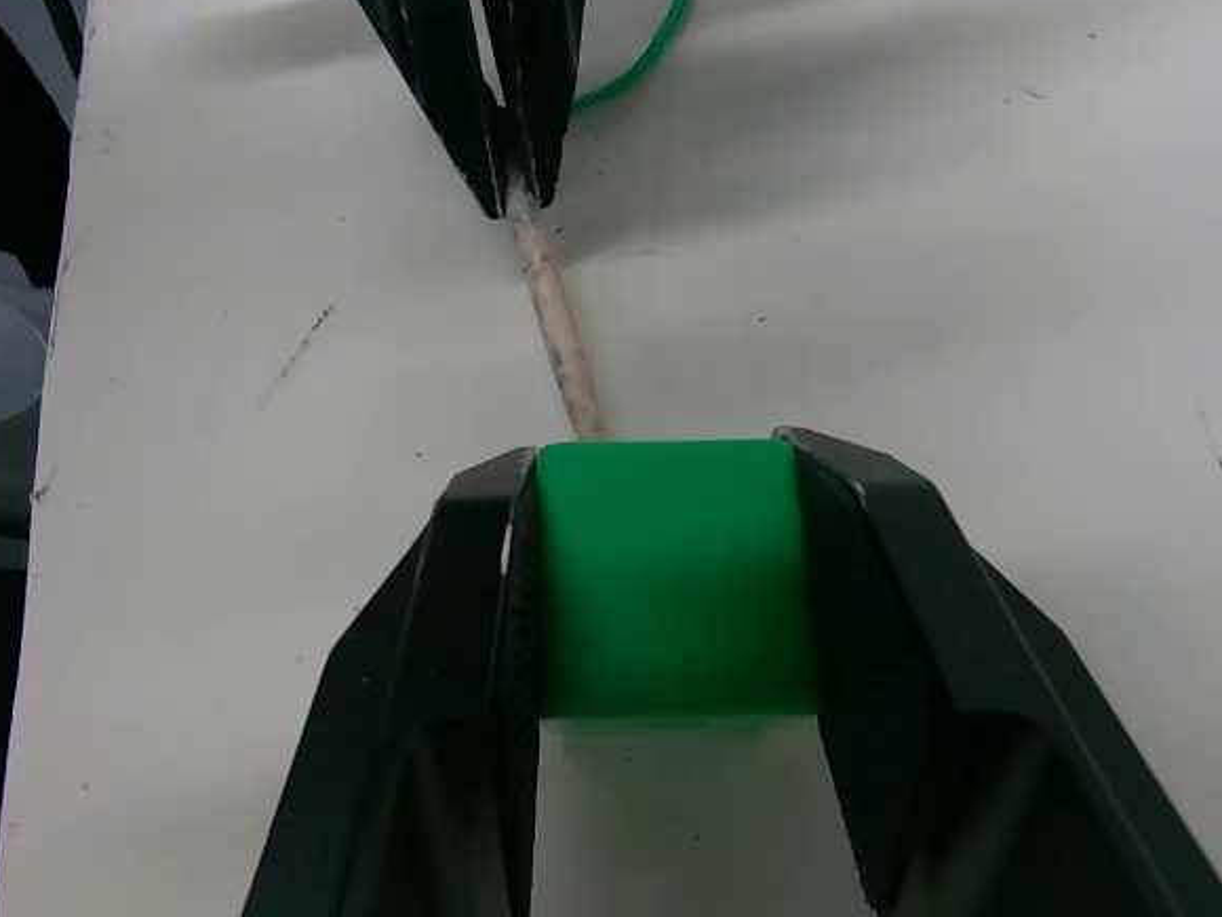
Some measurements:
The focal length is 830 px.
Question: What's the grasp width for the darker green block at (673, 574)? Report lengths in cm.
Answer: I'd put it at 2.6 cm.

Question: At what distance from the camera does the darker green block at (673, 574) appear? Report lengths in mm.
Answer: Around 83 mm.

